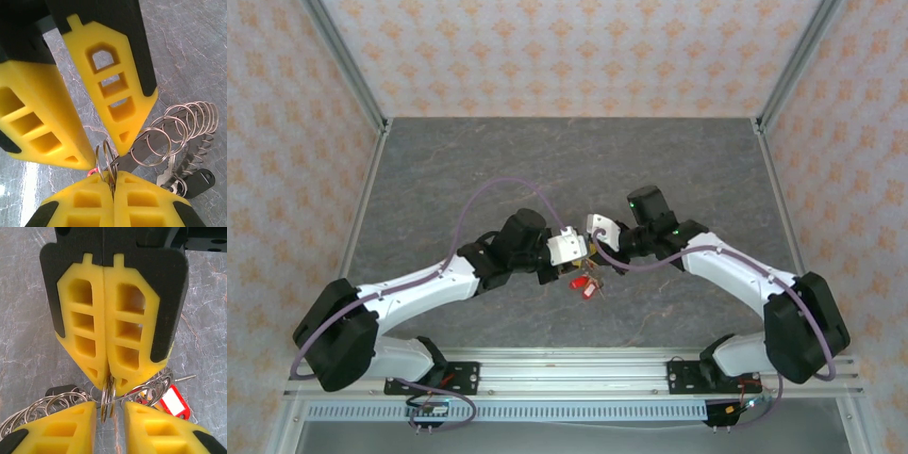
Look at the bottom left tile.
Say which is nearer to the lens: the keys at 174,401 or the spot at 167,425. The spot at 167,425.
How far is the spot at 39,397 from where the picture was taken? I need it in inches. 9.6 inches.
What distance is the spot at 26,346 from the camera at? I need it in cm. 28.6 centimetres.
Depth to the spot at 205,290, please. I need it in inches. 10.3 inches.
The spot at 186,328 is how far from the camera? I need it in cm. 24.3 centimetres.
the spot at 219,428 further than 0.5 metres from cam No.
